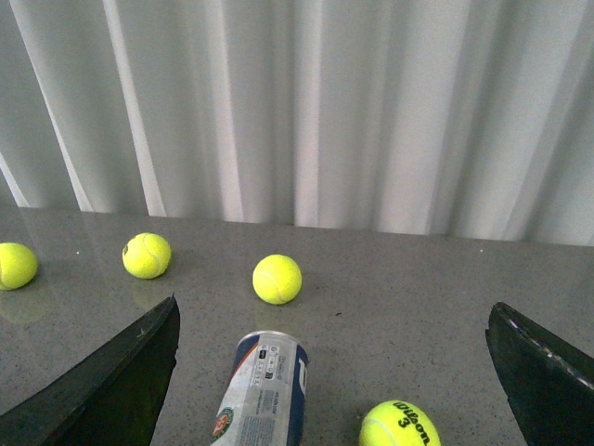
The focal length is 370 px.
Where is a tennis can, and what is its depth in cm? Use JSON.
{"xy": [262, 390], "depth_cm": 32.1}
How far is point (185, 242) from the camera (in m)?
0.654
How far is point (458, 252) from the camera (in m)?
0.638
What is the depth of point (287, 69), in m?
0.586
